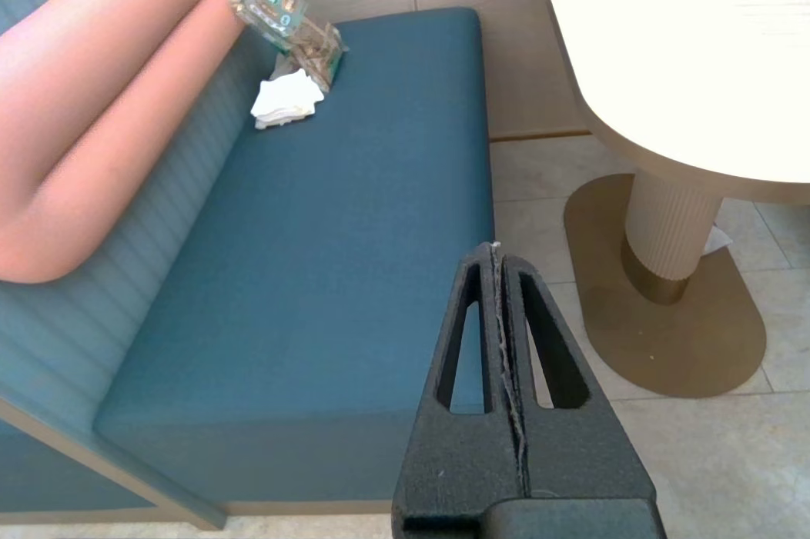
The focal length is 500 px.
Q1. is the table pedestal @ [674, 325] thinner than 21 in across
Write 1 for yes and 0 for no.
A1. 1

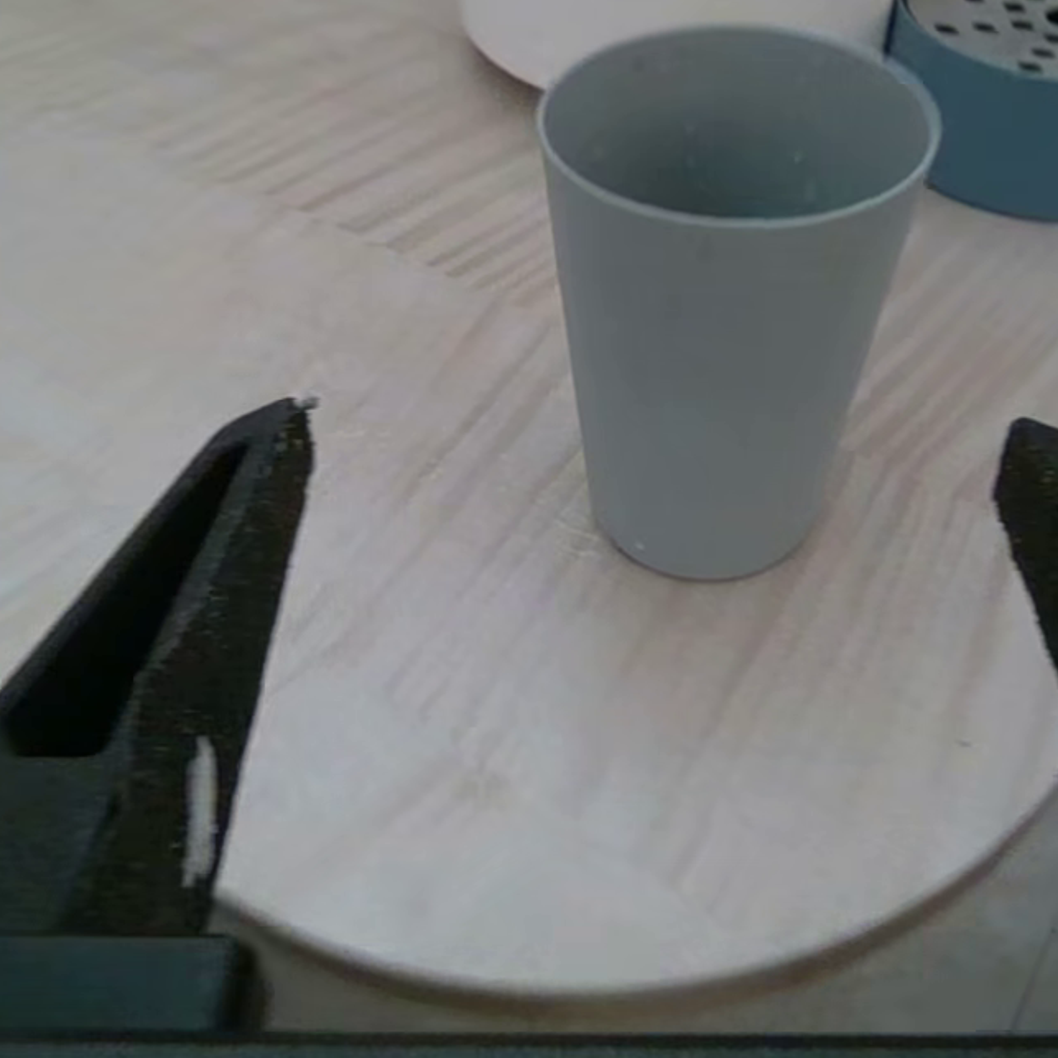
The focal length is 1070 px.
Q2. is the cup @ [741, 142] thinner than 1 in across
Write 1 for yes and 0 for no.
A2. 0

